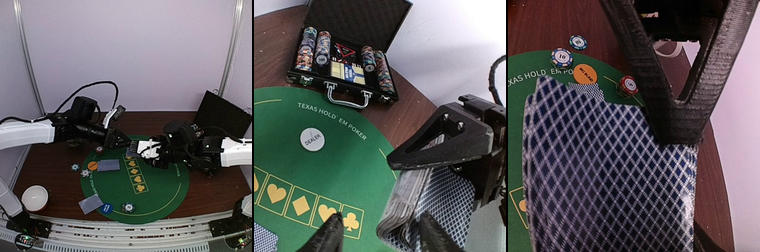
Query: Depth of point <466, 227> from the viewer, in centimeters? A rough figure will do.
Result: Point <466, 227> is at a depth of 11 cm.
Query: Depth of point <467, 8> from the viewer, in centimeters? A rough figure will do.
Result: Point <467, 8> is at a depth of 44 cm.
Query: Depth of the white dealer button at pixel <312, 138> from the viewer, in centimeters? A rough figure will do.
Result: The white dealer button at pixel <312, 138> is at a depth of 31 cm.
Query: Depth of the mat at pixel <270, 126> from the viewer, in centimeters? A rough figure will do.
Result: The mat at pixel <270, 126> is at a depth of 28 cm.
Query: Depth of point <261, 108> from the viewer, in centimeters? A rough figure will do.
Result: Point <261, 108> is at a depth of 28 cm.
Query: Depth of point <415, 166> from the viewer, in centimeters? A rough figure will do.
Result: Point <415, 166> is at a depth of 12 cm.
Query: Compute the depth of point <272, 36> in camera coordinates. (in centimeters) A rough figure will do.
Result: The distance from the camera to point <272, 36> comes out to 38 cm.
